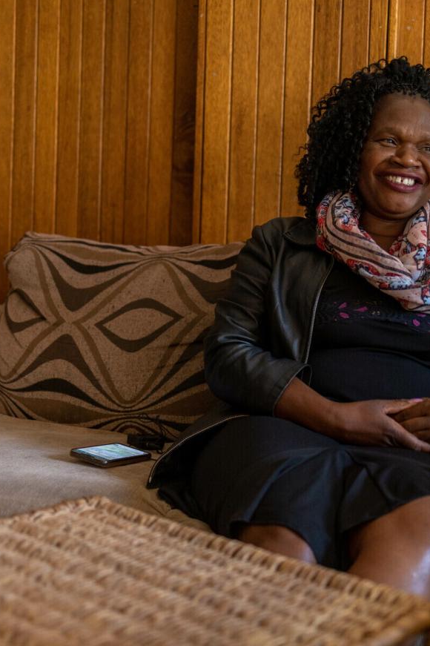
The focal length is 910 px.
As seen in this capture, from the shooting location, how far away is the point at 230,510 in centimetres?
145

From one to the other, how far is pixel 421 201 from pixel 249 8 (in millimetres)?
844

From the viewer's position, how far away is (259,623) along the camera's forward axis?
96 cm

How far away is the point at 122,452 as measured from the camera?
6.23 feet

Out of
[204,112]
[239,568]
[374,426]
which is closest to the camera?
[239,568]

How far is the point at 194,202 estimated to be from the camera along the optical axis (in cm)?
255

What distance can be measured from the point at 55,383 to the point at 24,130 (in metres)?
0.99

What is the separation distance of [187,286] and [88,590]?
1195mm

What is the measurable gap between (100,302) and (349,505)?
1025mm

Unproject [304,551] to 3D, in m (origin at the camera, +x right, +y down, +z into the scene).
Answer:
(0.13, 0.34, 1.36)

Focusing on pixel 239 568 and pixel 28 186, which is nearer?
pixel 239 568

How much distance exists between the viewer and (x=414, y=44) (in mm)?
2425

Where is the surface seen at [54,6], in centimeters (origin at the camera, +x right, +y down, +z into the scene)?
(-49, -97, 278)

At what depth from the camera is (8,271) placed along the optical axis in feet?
7.93

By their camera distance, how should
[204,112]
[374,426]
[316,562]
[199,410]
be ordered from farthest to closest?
[204,112] > [199,410] > [374,426] > [316,562]

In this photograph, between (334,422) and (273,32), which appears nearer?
(334,422)

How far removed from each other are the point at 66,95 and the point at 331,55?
0.87 metres

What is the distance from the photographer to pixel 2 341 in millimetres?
2322

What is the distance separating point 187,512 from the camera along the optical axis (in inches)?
64.0

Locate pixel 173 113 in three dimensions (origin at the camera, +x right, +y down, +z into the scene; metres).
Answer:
(-0.12, -0.62, 2.69)

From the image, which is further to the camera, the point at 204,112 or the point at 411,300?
the point at 204,112

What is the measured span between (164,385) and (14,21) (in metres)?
1.38

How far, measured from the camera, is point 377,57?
236cm
